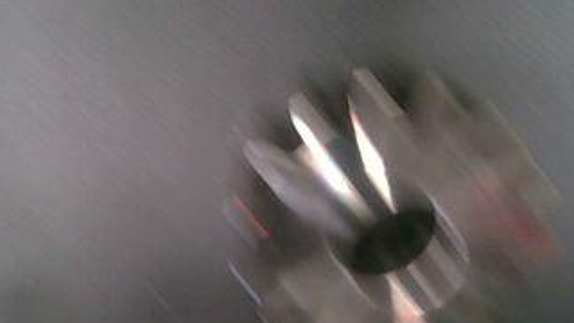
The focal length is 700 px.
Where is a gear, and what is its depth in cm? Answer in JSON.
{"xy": [395, 228], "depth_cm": 11.3}
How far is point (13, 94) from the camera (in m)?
0.11
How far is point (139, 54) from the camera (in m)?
0.10
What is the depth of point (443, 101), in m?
0.11
